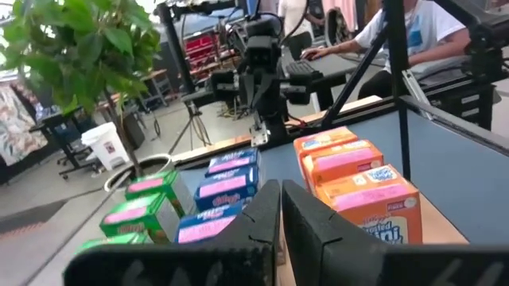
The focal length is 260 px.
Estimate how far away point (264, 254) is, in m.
0.036
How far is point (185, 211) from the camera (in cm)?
36.5
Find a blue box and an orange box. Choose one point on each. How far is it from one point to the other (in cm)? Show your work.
Blue box: at (228, 187), depth ≈ 27.8 cm
Orange box: at (374, 198), depth ≈ 19.9 cm
Gap across the image ≈ 12.1 cm
Depth gap = 27.8 − 19.9 = 7.9 cm
Total distance = √(gap across the image² + depth gap²) = √(12.1² + 7.9²) = 14.5 cm
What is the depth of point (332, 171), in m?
0.259
